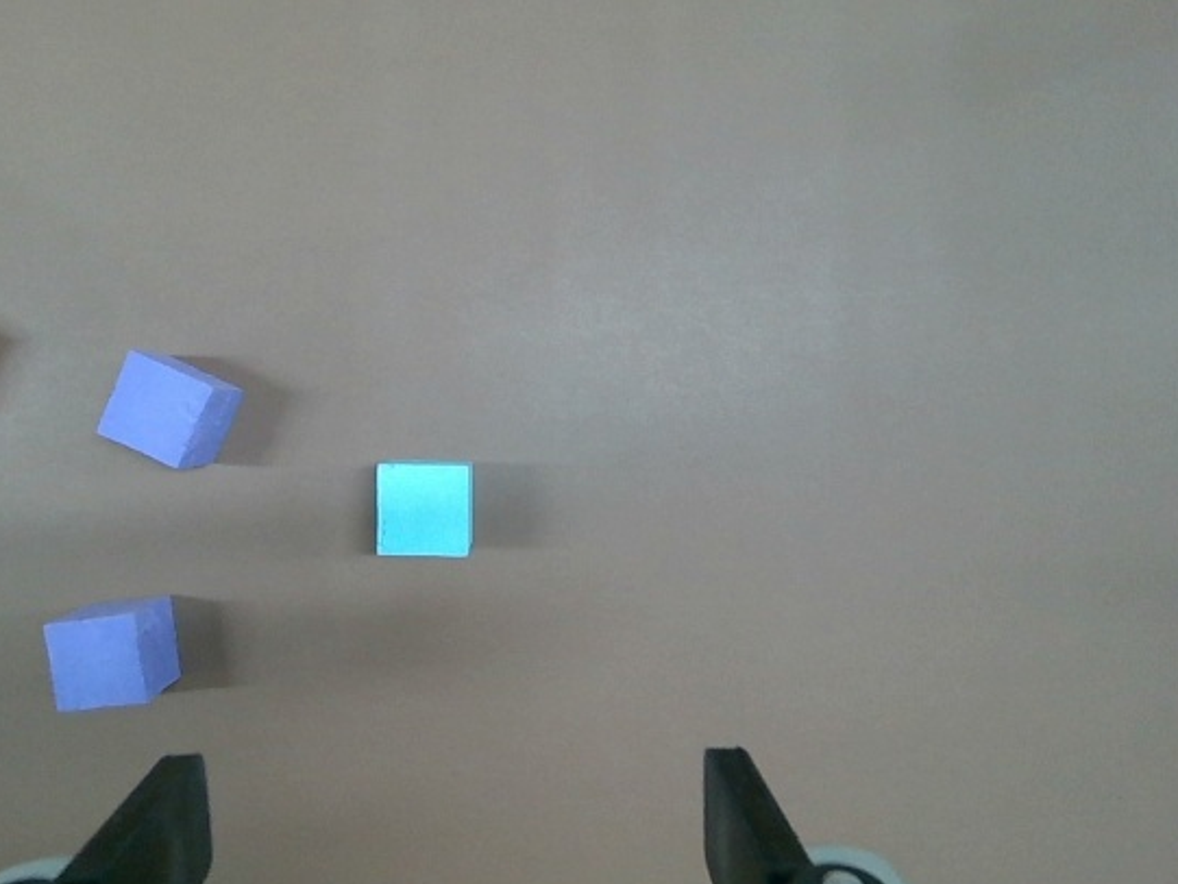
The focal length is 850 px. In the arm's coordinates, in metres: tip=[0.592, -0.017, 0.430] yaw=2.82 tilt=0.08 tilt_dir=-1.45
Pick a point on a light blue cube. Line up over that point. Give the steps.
Light blue cube: pixel (425, 495)
Spot straight below the gripper: (516, 513)
Offset right in the image ≈ -0.056 m
Offset up in the image ≈ 0.018 m
Image right, in the arm's axes = (cos(yaw), sin(yaw)) = (cos(2.82), sin(2.82)) = (-0.949, 0.316)
Image up, in the arm's axes = (-sin(yaw), cos(yaw)) = (-0.316, -0.949)
Move = offset right · image right + offset up · image up = -0.056 · (-0.949, 0.316) + 0.018 · (-0.316, -0.949) = (0.047, -0.035) m
New position = tip + move = (0.592, -0.017) + (0.047, -0.035) = (0.639, -0.052) m
Length of the move = √(0.047² + (-0.035)²) = 0.059 m
Lined up to begin with (within 0.02 m)? 0.059 ≥ 0.02, so no
